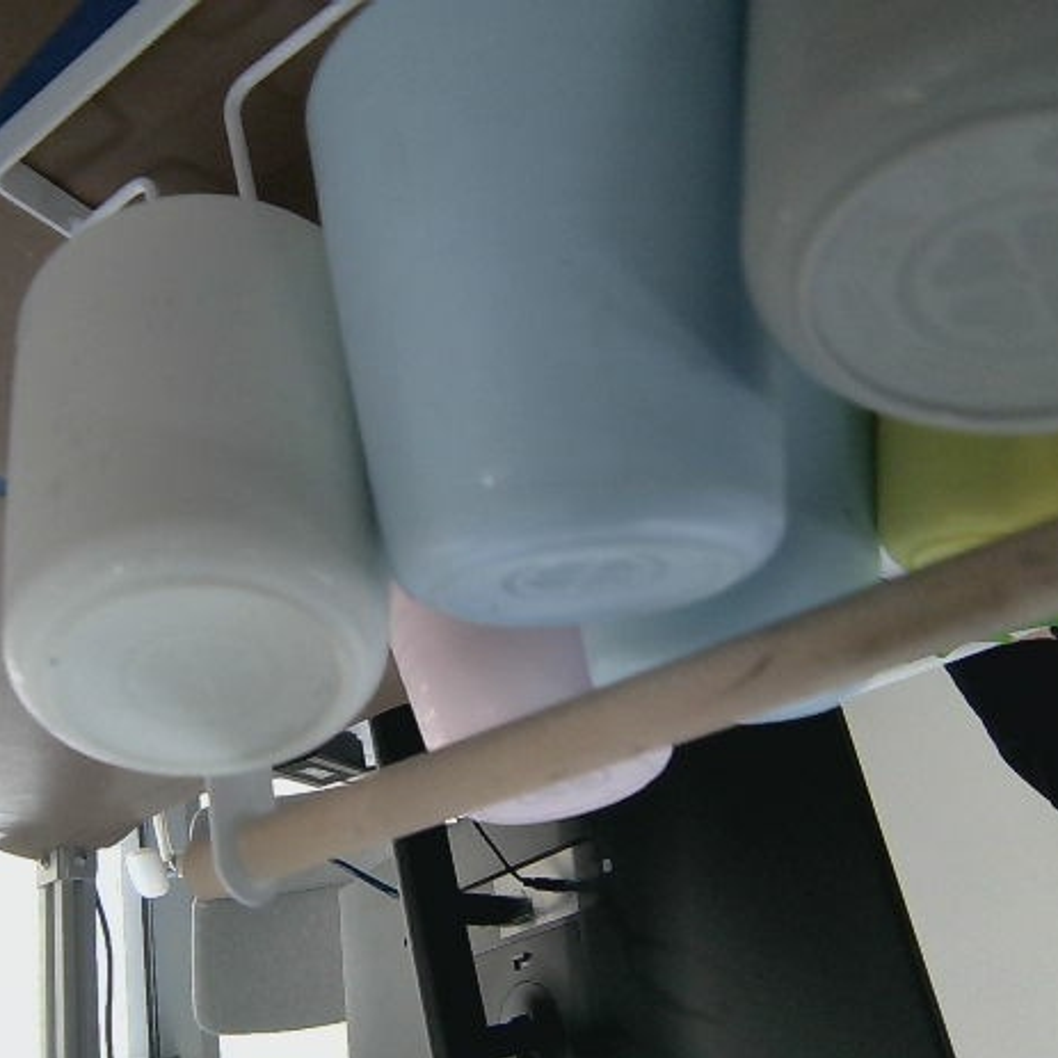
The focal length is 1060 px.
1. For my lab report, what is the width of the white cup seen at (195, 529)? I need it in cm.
5.3 centimeters
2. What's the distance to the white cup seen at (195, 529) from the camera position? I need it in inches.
5.5 inches
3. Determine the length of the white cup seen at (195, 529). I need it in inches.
3.7 inches
